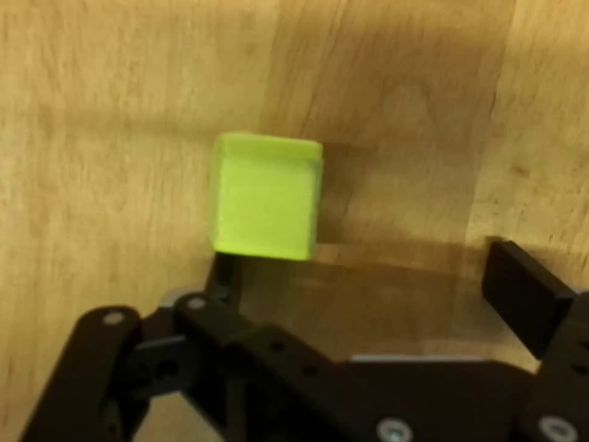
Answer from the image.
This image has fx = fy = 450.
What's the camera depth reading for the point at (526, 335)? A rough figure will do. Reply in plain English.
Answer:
It's about 14 centimeters away.
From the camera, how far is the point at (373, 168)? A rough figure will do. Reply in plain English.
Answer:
Looks like 15 centimeters.
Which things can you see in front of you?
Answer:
I can see a yellow-green block, a wooden surface and parts of a black gripper.
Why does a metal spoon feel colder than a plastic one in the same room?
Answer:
Metal conducts heat away from the skin faster than plastic does.
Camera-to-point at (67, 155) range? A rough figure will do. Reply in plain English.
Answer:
It's 15 centimeters away.
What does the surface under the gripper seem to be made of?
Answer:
It seems to be made of wood.
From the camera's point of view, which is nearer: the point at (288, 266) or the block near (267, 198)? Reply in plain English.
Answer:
Looks like the block near (267, 198).
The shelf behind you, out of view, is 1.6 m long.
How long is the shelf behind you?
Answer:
The shelf behind me is 1.6 m long.
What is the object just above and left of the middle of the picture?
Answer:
A yellow-green block
